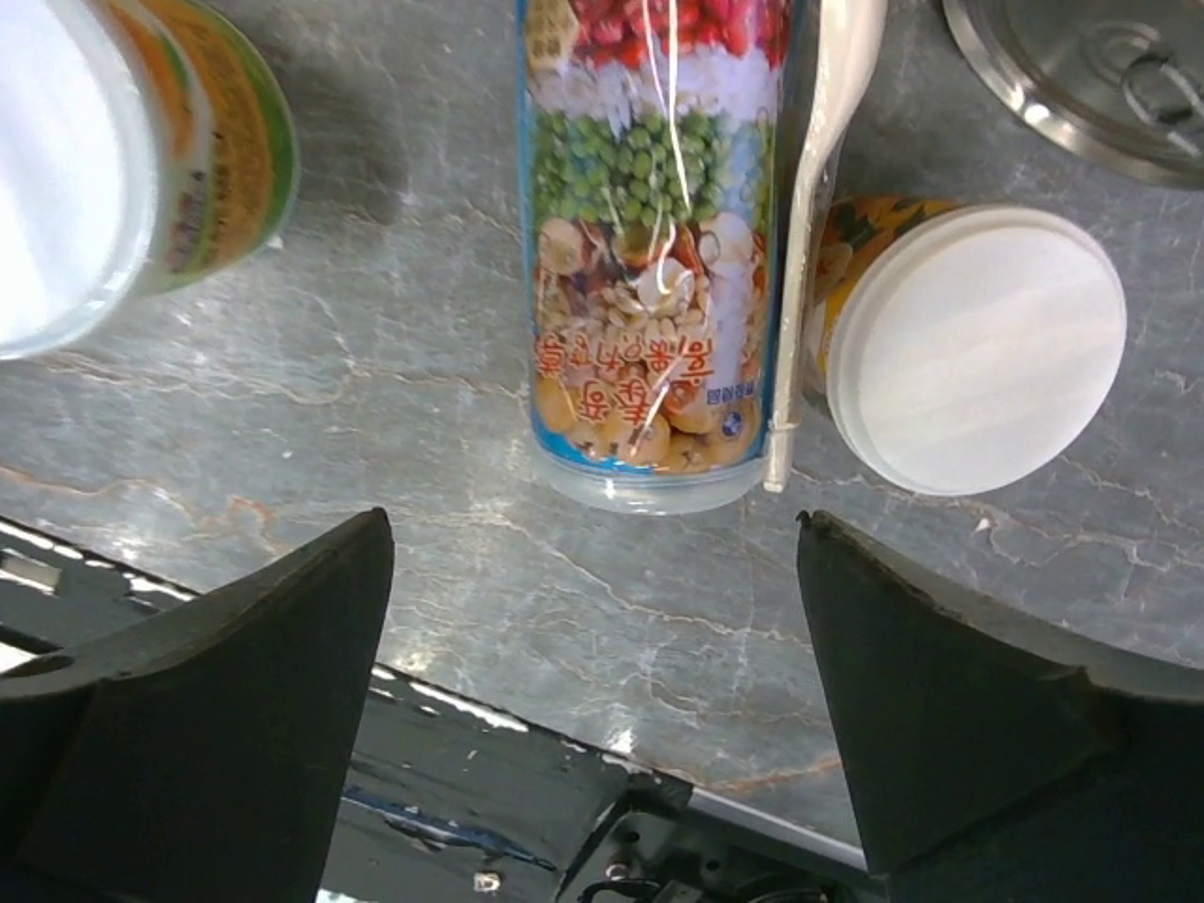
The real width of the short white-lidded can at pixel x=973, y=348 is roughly 6.8 cm.
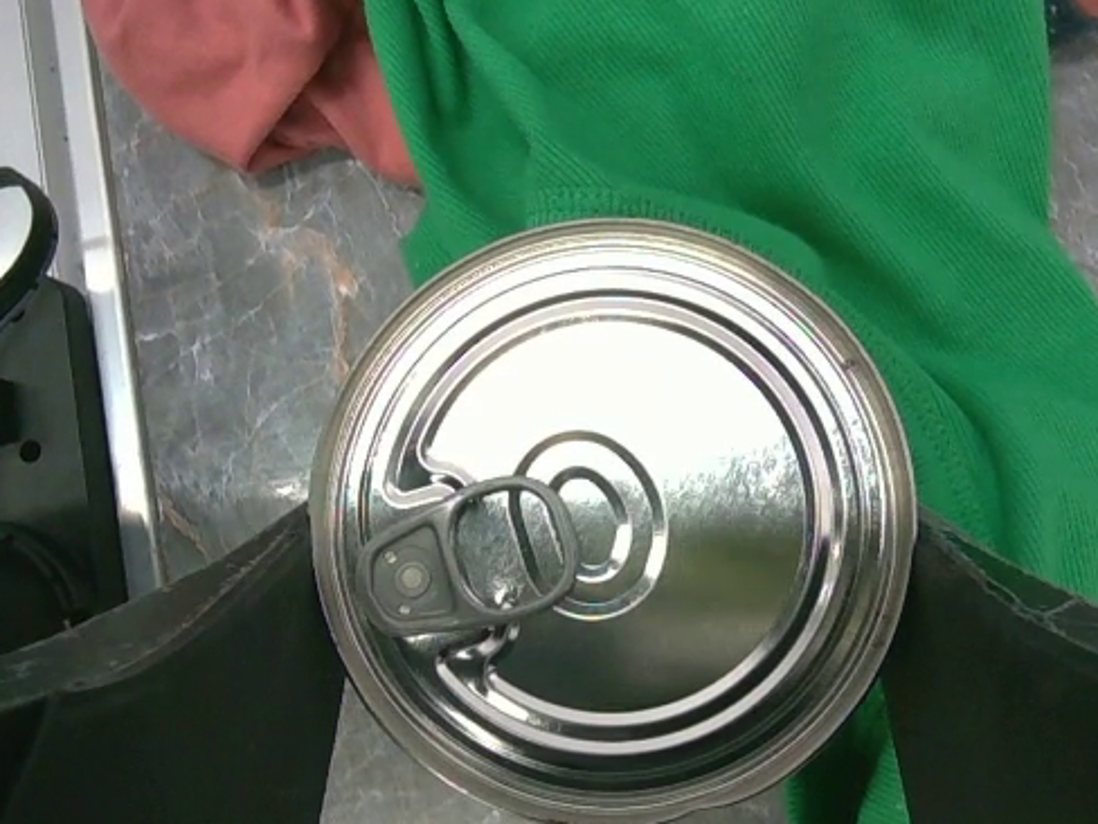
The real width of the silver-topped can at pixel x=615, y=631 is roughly 8.3 cm.
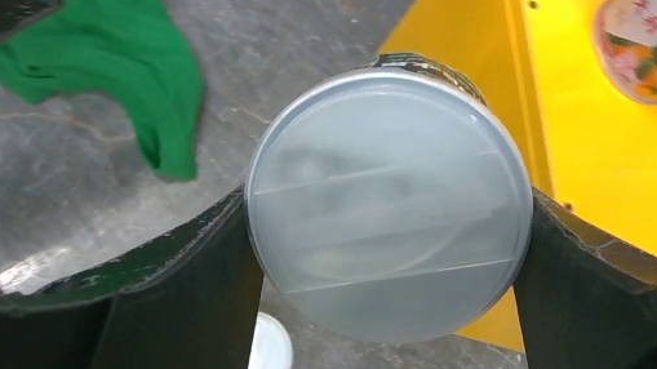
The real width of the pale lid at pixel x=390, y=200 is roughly 6.9 cm.
